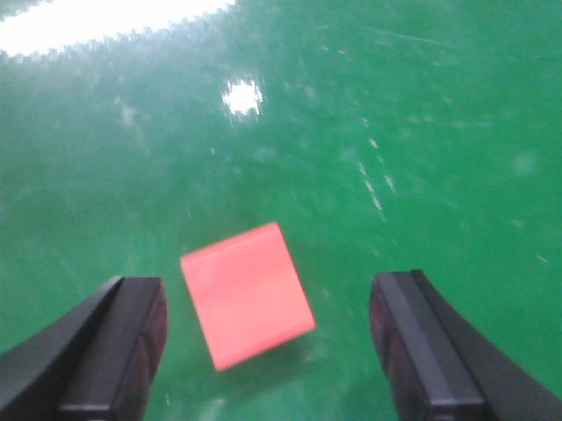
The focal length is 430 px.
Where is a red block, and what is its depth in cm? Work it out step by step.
Location: (244, 287)
Edge pixels: (225, 239), (267, 349)
Size in the image = sqrt((267 - 225)**2 + (349 - 239)**2) = 118 px
Actual size ~ 4.1 cm
Depth = focal length * actual size / size in the image = 430 * 4.1 / 118 = 14.9 cm
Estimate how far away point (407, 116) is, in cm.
20.7
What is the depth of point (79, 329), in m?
0.083
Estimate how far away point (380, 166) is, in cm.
20.0
